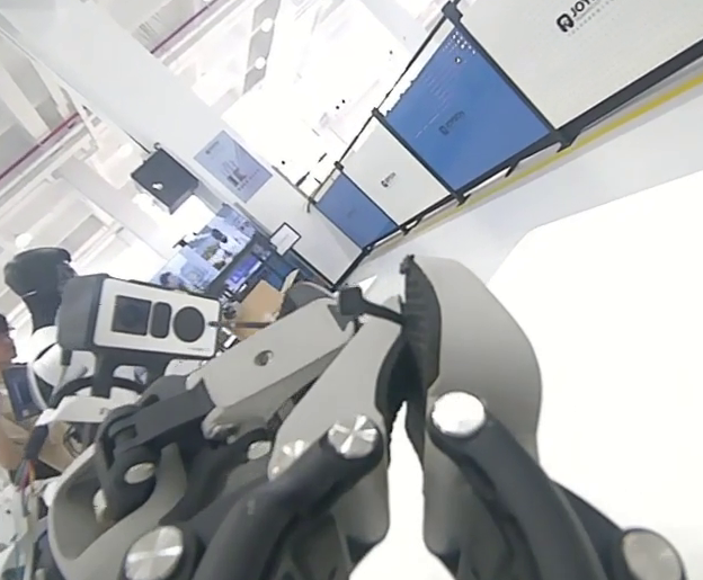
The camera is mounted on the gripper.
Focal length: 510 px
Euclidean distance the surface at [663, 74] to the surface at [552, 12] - 0.7 metres
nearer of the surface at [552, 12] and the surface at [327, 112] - the surface at [552, 12]
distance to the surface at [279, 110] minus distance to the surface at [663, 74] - 3.8 metres
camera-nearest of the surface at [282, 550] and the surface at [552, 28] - the surface at [282, 550]
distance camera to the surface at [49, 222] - 5.8 metres
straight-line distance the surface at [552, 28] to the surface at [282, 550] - 3.0 metres
